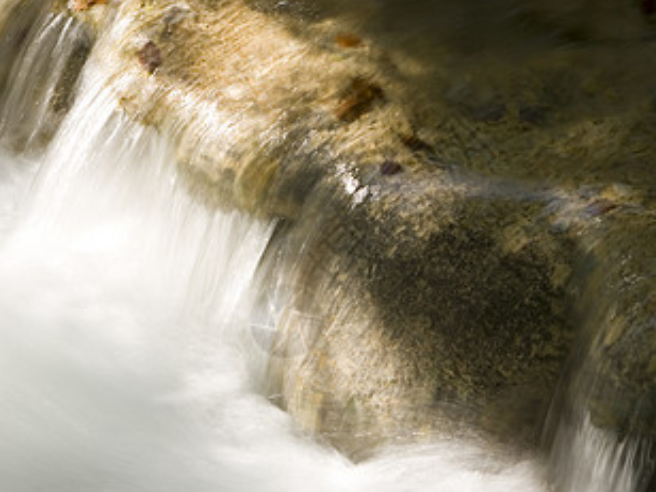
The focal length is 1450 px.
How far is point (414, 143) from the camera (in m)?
3.840
